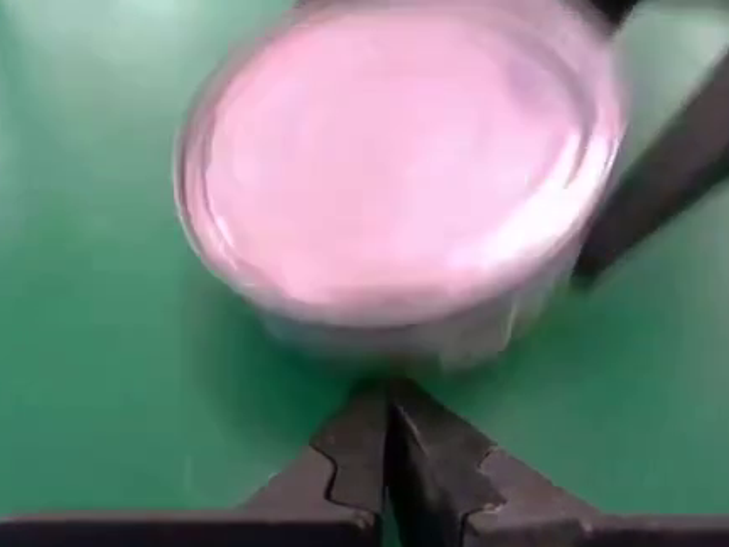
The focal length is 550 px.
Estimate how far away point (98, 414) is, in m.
0.112
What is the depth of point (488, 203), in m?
0.091
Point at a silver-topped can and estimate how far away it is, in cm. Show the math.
Position in the image: (400, 137)
Edge pixels: (176, 183), (604, 183)
Size in the image = 604 - 176 = 428 px
True size ≈ 7.6 cm
Depth = focal length * true size / size in the image = 550 * 7.6 / 428 = 9.8 cm
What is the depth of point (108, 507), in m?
0.102
